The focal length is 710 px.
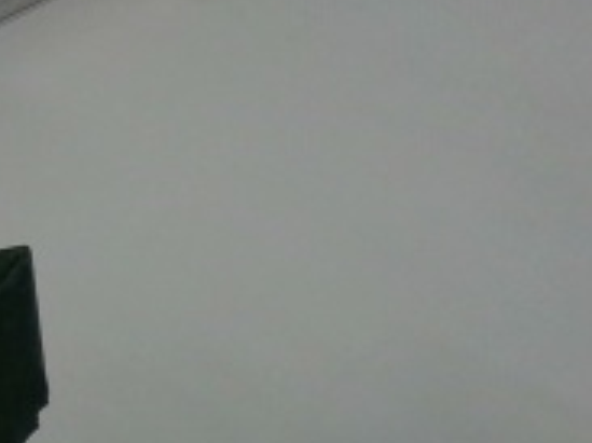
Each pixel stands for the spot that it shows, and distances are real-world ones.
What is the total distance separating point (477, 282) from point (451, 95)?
98 millimetres

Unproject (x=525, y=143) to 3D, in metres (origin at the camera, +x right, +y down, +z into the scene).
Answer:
(0.083, -0.028, 0.256)

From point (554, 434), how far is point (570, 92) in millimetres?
153

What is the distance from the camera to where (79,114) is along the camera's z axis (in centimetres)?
28.2

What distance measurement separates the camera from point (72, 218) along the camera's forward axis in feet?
0.784

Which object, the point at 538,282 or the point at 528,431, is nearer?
the point at 528,431

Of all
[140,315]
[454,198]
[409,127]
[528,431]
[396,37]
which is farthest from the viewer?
[396,37]

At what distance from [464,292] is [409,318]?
0.064 feet

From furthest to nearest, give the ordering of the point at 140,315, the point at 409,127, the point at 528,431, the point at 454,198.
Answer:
the point at 409,127, the point at 454,198, the point at 140,315, the point at 528,431

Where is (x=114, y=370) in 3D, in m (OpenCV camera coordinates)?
(-0.050, 0.041, 0.194)

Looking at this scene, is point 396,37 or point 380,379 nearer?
point 380,379

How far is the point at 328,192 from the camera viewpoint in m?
0.243

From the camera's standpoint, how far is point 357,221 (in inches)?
9.12

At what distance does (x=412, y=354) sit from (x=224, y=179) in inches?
3.77

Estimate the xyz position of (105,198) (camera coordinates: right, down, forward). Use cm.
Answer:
(-6.6, -0.8, 24.5)

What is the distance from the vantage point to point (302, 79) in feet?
0.961

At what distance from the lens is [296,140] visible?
0.264 metres

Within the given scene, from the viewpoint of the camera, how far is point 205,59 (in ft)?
1.009

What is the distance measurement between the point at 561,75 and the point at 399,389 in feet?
0.544

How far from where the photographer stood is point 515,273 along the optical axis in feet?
0.696

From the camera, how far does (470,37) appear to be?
1.023 feet

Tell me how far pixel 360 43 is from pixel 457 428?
0.189 metres

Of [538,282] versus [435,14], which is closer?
[538,282]
